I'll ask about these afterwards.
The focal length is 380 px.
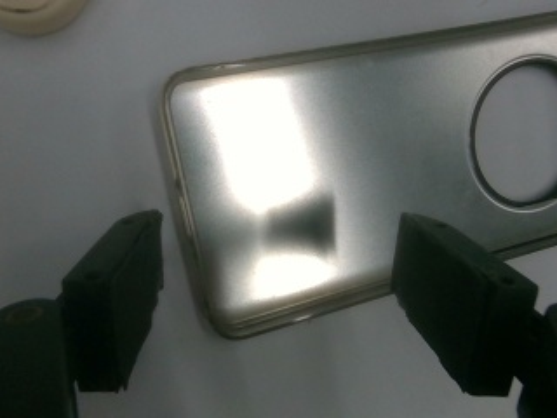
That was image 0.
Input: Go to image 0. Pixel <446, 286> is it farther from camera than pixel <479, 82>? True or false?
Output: False.
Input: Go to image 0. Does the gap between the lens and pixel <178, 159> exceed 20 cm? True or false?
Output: False.
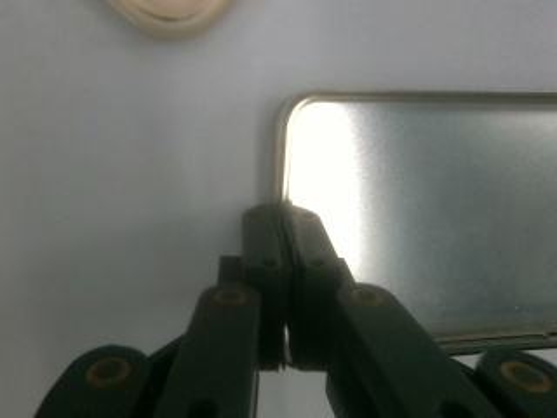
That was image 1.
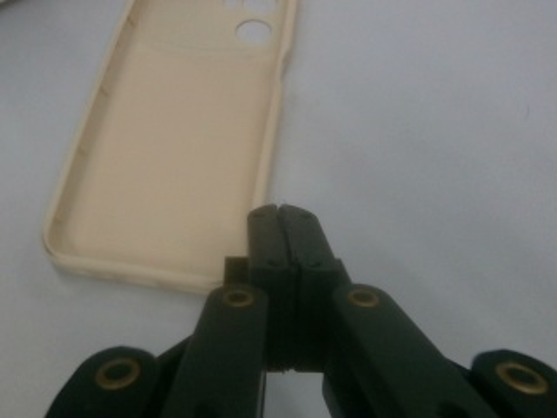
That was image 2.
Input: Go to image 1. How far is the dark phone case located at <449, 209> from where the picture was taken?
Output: By my estimate, the dark phone case located at <449, 209> is 12.9 cm from the camera.
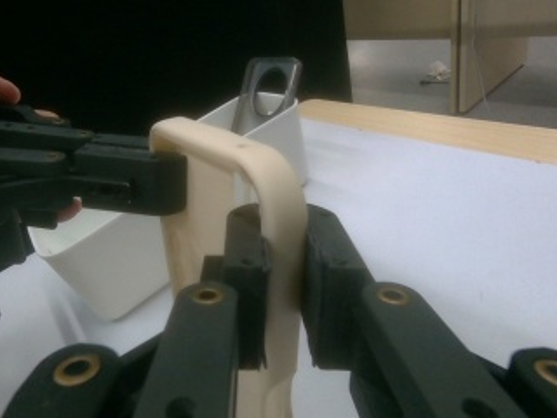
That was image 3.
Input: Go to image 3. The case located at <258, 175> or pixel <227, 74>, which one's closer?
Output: Weighing pixel <227, 74> against the case located at <258, 175> for camera distance, the nearer is the case located at <258, 175>.
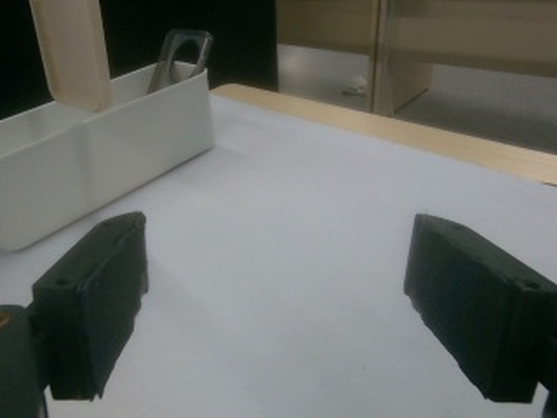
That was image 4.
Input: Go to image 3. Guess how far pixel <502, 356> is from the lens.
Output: Looking through the camera, pixel <502, 356> is about 23.9 cm away.
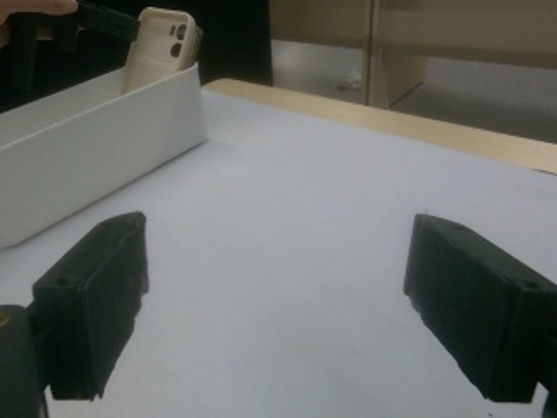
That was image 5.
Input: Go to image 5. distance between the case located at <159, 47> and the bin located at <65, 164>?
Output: A string stretched from the case located at <159, 47> to the bin located at <65, 164> would measure 18.8 cm.
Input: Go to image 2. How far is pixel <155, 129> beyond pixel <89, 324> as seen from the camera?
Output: The distance from the camera to pixel <155, 129> minus the distance to pixel <89, 324> comes out to 3.2 cm.
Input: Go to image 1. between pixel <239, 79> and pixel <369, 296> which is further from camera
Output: Comparing how far pixel <239, 79> and pixel <369, 296> are from the camera, the farther is pixel <239, 79>.
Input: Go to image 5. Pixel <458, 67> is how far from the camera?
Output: The camera's distance to pixel <458, 67> comes out to 241.6 cm.
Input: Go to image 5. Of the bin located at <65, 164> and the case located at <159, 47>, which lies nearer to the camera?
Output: Comparing how far the bin located at <65, 164> and the case located at <159, 47> are from the camera, the nearer is the bin.
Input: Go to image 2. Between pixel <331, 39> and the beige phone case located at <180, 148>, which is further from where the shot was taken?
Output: Between pixel <331, 39> and the beige phone case located at <180, 148>, the one that lies farther from the camera is pixel <331, 39>.
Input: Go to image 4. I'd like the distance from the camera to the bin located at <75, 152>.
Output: The bin located at <75, 152> appears at a camera distance of 33.9 cm.
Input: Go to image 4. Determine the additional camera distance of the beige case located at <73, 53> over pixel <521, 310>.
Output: Along the viewing axis, the beige case located at <73, 53> lies beyond pixel <521, 310> by 23.1 cm.
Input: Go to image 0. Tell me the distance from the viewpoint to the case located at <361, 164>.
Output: Measured from the camera, the case located at <361, 164> is 13.4 cm away.
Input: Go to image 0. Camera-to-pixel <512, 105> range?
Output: By my estimate, pixel <512, 105> is 15.2 cm from the camera.
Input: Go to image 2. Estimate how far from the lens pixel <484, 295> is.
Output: The depth of pixel <484, 295> is 14.2 cm.
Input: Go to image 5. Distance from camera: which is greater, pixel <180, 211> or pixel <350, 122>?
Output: Between pixel <180, 211> and pixel <350, 122>, the greater distance from the camera belongs to pixel <350, 122>.
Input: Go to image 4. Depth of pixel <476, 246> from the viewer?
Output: The depth of pixel <476, 246> is 8.3 cm.
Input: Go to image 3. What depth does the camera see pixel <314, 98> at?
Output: Along the camera's viewing axis, pixel <314, 98> is 138.5 cm out.
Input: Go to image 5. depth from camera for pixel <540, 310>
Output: Pixel <540, 310> sits 6.5 cm from the camera.
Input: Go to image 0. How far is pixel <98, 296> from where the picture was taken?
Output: The z-distance from the camera to pixel <98, 296> is 6.1 cm.
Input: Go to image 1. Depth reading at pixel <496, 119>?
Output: The z-distance from the camera to pixel <496, 119> is 12.6 cm.
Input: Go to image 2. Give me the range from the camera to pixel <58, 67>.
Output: Looking through the camera, pixel <58, 67> is about 17.7 cm away.
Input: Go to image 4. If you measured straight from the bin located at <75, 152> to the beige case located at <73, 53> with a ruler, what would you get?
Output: The distance of the bin located at <75, 152> from the beige case located at <73, 53> is about 8.9 cm.
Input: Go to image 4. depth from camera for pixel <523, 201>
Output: The z-distance from the camera to pixel <523, 201> is 35.0 cm.
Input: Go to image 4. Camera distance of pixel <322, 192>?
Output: Pixel <322, 192> lies at roughly 38.4 cm from the camera.
